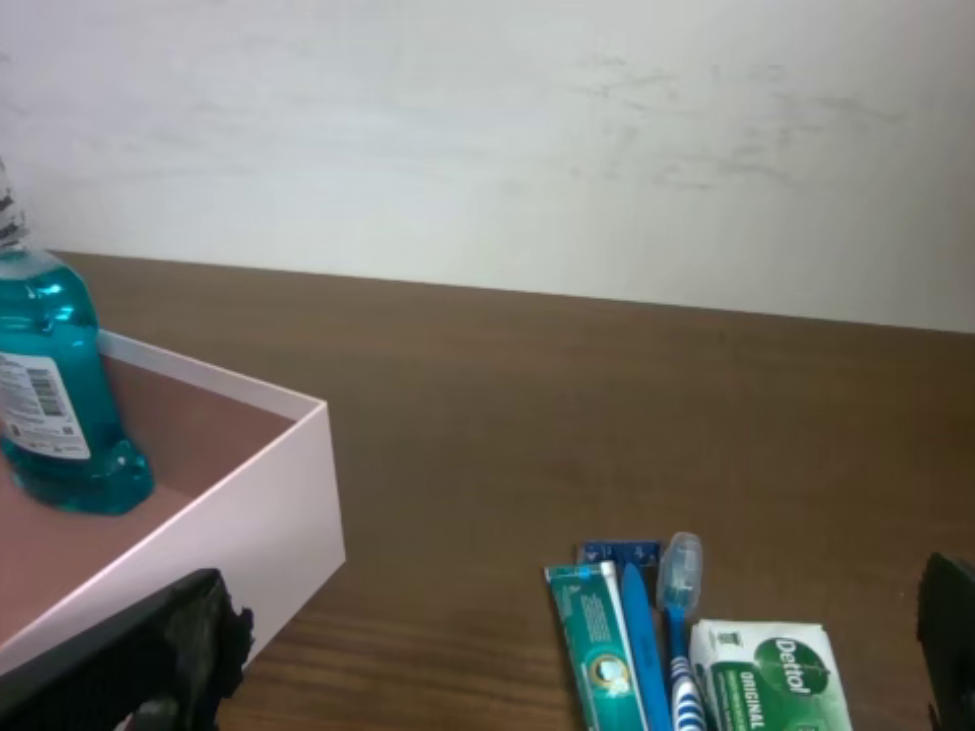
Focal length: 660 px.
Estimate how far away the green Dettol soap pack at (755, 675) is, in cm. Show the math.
Actual span: about 5.2 cm
Endpoints: (697, 675), (837, 675)
Apparent span = 837 - 697 = 140 px
Distance = focal length * actual span / apparent span = 660 * 5.2 / 140 = 24.5 cm
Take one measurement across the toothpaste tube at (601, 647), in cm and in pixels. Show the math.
Actual span: about 2.3 cm
Endpoints: (570, 654), (625, 643)
Apparent span = sqrt((625 - 570)^2 + (654 - 643)^2) = 56 px
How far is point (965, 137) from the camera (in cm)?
54.8
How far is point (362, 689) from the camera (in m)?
0.26
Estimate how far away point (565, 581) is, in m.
0.31
